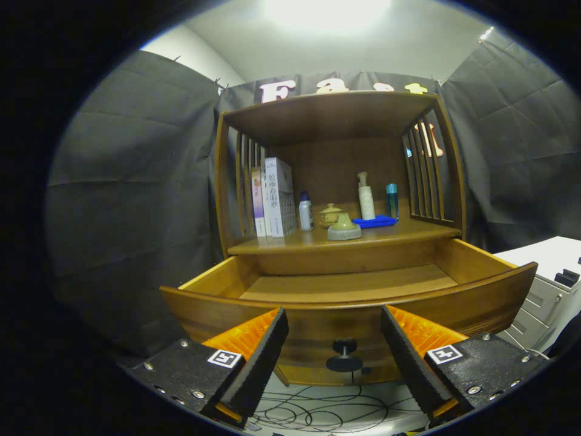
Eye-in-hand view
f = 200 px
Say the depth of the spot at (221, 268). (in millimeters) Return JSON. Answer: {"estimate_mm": 383}
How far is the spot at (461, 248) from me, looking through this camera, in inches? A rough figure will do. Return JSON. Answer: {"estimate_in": 11}
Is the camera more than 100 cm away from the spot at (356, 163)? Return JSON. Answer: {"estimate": false}
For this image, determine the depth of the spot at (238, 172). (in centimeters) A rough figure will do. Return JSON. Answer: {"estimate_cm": 53}
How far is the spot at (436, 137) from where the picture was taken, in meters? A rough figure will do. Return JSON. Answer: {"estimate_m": 0.93}
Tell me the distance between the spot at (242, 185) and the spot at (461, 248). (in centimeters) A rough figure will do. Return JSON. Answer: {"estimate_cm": 57}
